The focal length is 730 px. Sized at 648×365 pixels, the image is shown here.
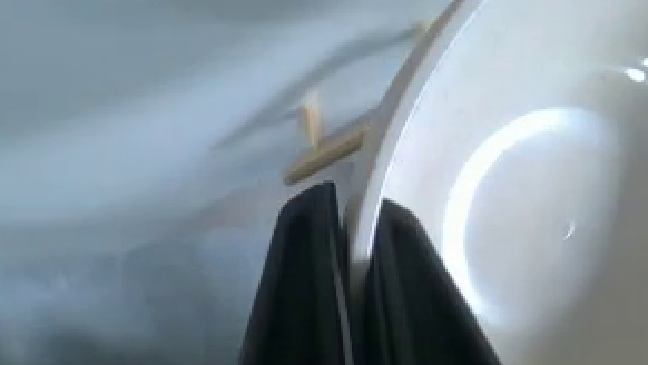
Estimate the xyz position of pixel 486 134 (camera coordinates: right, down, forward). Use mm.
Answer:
(37, -11, 171)

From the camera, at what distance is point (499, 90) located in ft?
0.54

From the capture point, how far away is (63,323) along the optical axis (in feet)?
2.59

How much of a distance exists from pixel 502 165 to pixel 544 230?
2.1 centimetres

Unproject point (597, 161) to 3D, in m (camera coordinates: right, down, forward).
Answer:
(0.068, -0.005, 0.184)

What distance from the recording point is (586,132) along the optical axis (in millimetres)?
182

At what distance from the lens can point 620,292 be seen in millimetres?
188

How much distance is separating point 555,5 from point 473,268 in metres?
0.06

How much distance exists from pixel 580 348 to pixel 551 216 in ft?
0.12

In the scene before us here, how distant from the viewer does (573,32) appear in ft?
0.54

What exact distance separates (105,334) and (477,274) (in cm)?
71.4

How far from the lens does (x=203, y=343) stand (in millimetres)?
873

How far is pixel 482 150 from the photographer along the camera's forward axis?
173mm

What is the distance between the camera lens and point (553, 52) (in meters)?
0.17

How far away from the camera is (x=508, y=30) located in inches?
5.96

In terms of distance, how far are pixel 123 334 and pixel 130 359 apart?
0.098 feet

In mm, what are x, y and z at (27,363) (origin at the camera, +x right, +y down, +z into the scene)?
(-326, 199, 761)
